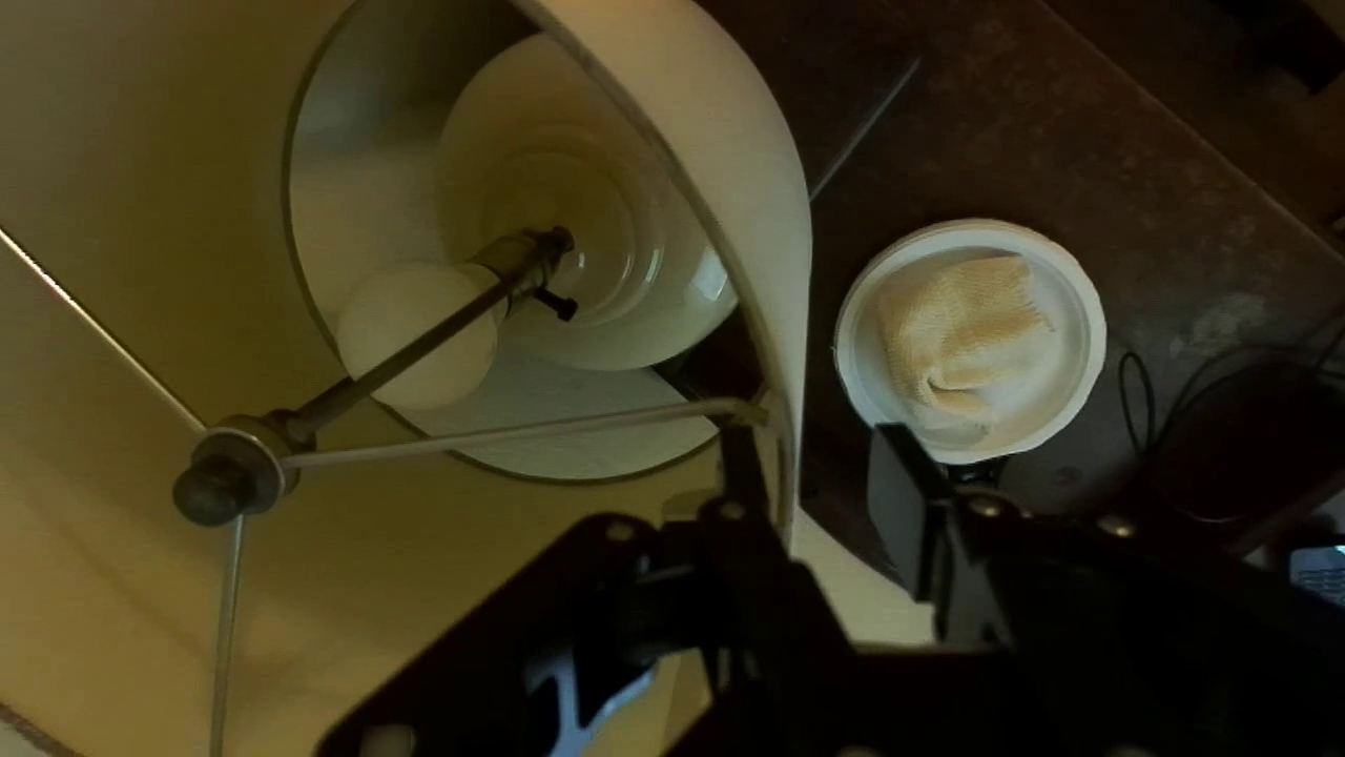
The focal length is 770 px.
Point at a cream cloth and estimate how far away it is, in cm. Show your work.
Location: (969, 334)
Endpoints: (890, 372), (1046, 321)
Apparent size = sqrt((1046 - 890)^2 + (372 - 321)^2) = 164 px
True size ≈ 15.8 cm
Distance = focal length * true size / apparent size = 770 * 15.8 / 164 = 74.2 cm
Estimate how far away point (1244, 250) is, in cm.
72.0
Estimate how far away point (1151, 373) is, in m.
0.79
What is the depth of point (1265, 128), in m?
0.88
